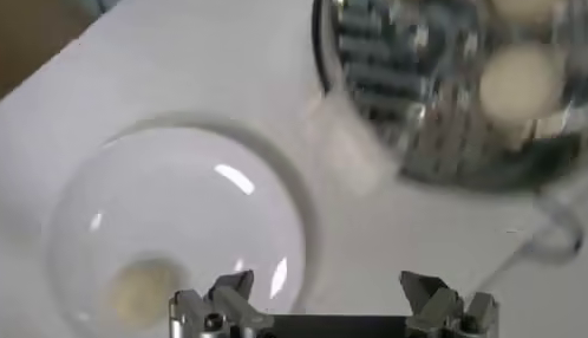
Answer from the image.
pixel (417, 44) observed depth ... 36.9 cm.
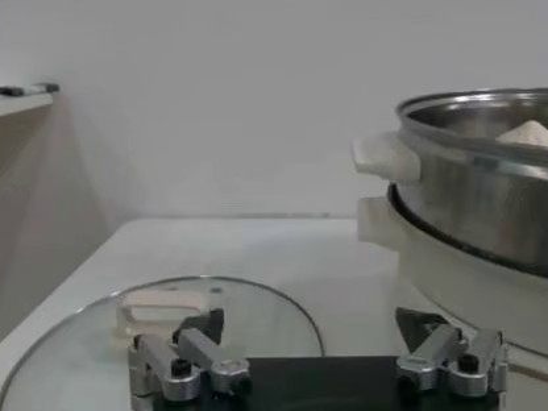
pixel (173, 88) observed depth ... 66.7 cm.
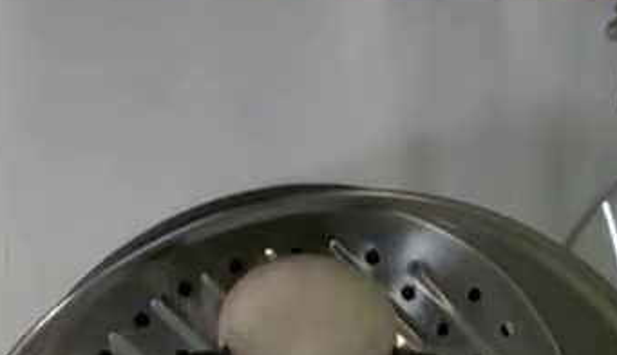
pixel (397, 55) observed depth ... 43.3 cm.
